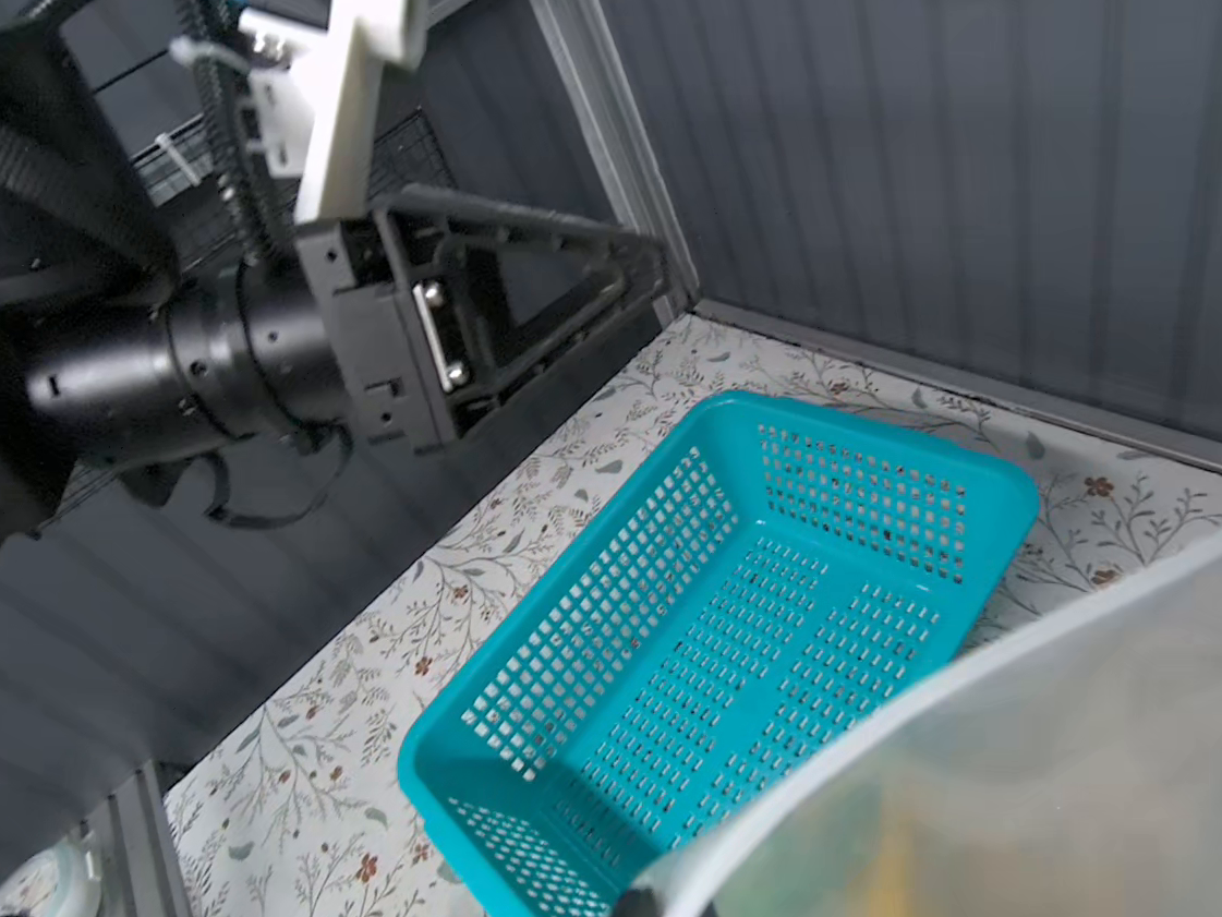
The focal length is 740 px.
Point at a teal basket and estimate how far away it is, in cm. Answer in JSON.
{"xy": [788, 565], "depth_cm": 57.4}
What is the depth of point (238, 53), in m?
0.207
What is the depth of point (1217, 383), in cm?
50.4
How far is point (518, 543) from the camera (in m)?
0.713
